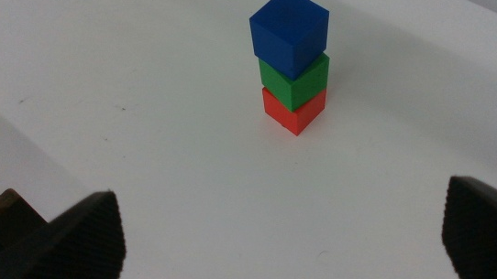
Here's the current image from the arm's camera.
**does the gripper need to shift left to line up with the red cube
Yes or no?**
No.

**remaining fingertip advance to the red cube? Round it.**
Only counting the approach direction, the red cube is forward of the fingertip plane by 12 inches.

